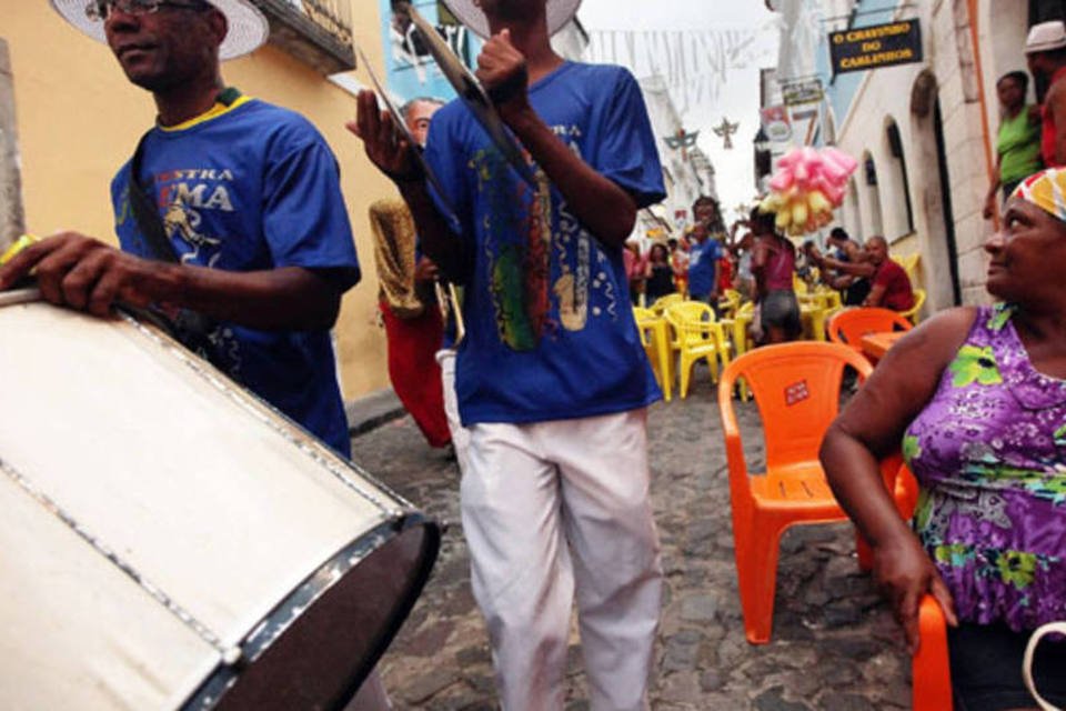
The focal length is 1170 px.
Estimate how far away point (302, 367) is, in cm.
206.4
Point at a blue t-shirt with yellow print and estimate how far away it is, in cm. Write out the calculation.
Pixel: (254, 227)
Endpoints: (208, 113), (344, 453)
Span in pixels = sqrt((344 - 208)^2 + (453 - 113)^2) = 366 px
True span: about 62.7 cm
Depth = focal length * true span / span in pixels = 1170 * 62.7 / 366 = 200.4 cm
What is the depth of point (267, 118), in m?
2.03
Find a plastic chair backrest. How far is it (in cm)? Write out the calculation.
Pixel: (795, 393)
Endpoints: (767, 468), (814, 341)
Span in pixels = sqrt((814 - 767)^2 + (468 - 341)^2) = 135 px
True span: about 37.8 cm
Depth = focal length * true span / span in pixels = 1170 * 37.8 / 135 = 327.6 cm
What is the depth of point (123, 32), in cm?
196.8
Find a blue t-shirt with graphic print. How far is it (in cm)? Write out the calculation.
Pixel: (549, 259)
Endpoints: (542, 419), (562, 66)
Span in pixels = sqrt((562 - 542)^2 + (419 - 66)^2) = 354 px
True span: about 64.9 cm
Depth = focal length * true span / span in pixels = 1170 * 64.9 / 354 = 214.5 cm
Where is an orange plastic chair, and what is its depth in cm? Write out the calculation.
Pixel: (790, 459)
Endpoints: (754, 643), (803, 341)
Span in pixels = sqrt((803 - 754)^2 + (643 - 341)^2) = 306 px
True span: about 83.9 cm
Depth = focal length * true span / span in pixels = 1170 * 83.9 / 306 = 320.8 cm
